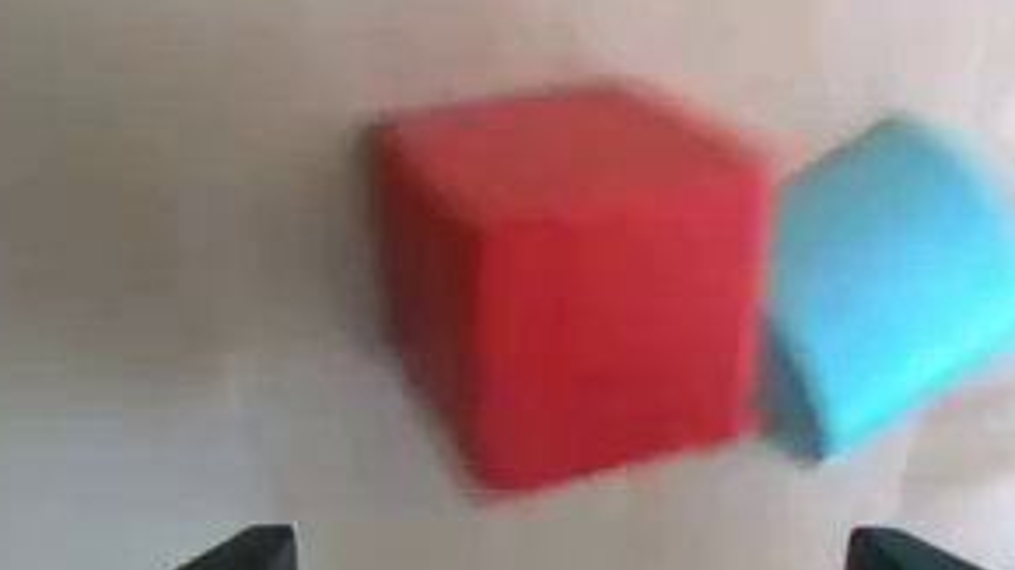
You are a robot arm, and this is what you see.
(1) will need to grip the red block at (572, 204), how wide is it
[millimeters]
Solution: Maybe 38 millimeters.
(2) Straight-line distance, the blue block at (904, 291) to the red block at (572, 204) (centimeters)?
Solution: 5.6 centimeters
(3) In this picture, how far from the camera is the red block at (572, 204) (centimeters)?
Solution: Estimated at 9.5 centimeters.
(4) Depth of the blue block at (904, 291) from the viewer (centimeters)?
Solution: 13.2 centimeters or so.
